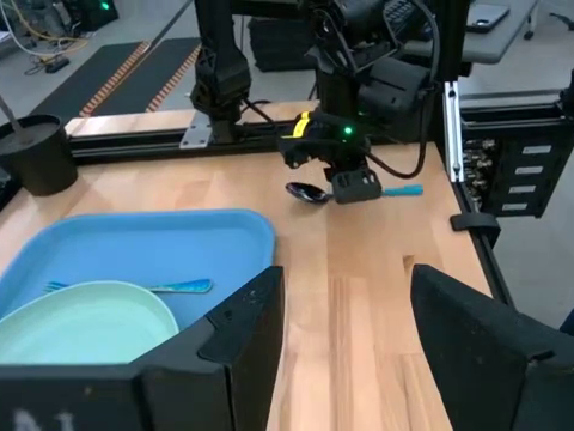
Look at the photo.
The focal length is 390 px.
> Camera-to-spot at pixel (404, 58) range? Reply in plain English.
The camera's distance to the spot at pixel (404, 58) comes out to 78.3cm.
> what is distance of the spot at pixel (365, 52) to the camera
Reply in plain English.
The photo places the spot at pixel (365, 52) at a depth of 39.1cm.
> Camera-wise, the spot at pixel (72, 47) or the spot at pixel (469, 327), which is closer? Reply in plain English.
The nearer to the camera, of the spot at pixel (72, 47) and the spot at pixel (469, 327), is the spot at pixel (469, 327).
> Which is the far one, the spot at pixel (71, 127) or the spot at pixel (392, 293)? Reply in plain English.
Measured from the camera, the farther of the spot at pixel (71, 127) and the spot at pixel (392, 293) is the spot at pixel (71, 127).
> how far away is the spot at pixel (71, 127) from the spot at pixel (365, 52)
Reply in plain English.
Straight-line distance, the spot at pixel (365, 52) to the spot at pixel (71, 127): 68.3cm.
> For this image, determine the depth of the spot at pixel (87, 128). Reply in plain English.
The scene depth at the spot at pixel (87, 128) is 81.4cm.
